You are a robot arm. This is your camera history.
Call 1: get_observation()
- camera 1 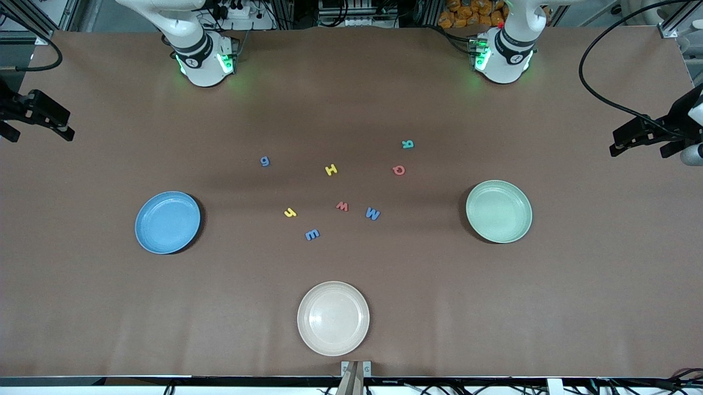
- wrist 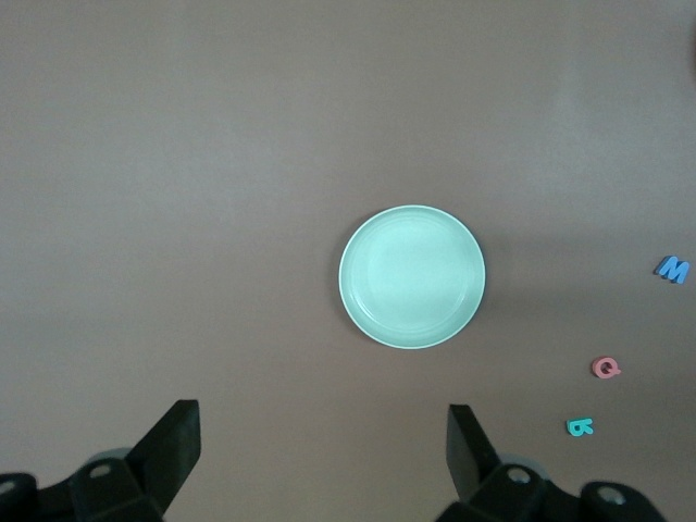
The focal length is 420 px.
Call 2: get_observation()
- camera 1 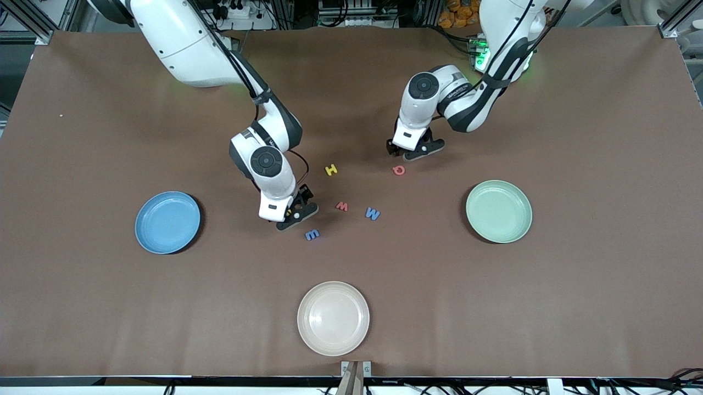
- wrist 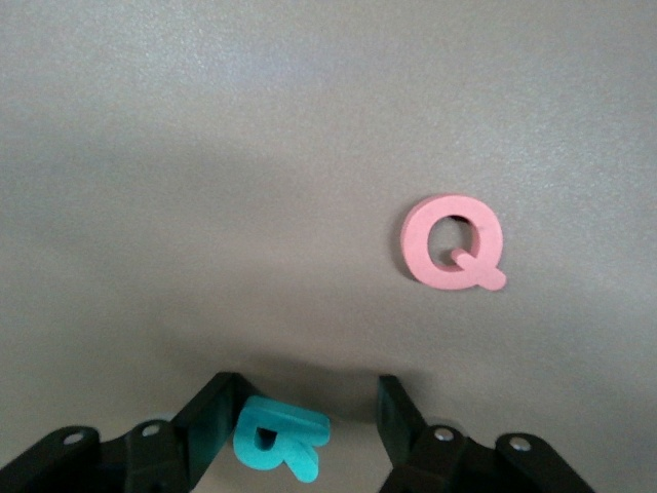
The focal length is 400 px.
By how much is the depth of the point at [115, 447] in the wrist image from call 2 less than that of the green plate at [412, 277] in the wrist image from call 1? 48.7cm
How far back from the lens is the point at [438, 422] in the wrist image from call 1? 63.4cm
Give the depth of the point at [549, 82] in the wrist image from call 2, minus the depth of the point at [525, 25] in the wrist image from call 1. -42.6cm
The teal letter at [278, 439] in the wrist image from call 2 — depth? 14.3cm
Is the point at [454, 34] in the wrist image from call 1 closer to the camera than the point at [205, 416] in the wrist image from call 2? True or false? false
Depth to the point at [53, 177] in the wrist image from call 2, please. 13.7cm
